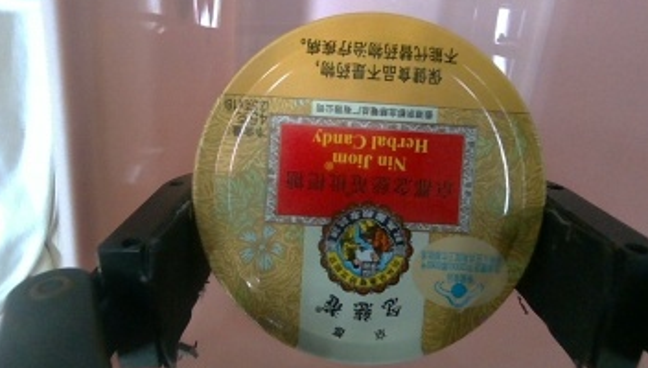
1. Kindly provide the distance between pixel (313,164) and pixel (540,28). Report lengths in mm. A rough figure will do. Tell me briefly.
A straight line from pixel (313,164) to pixel (540,28) would be 164 mm long.
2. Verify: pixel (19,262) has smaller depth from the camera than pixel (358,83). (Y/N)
N.
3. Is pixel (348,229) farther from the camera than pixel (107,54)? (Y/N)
N.
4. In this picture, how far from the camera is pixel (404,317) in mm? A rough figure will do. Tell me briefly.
The camera is separated from pixel (404,317) by 79 mm.
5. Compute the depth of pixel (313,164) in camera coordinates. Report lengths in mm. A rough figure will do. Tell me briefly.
The camera sees pixel (313,164) at a depth of 75 mm.
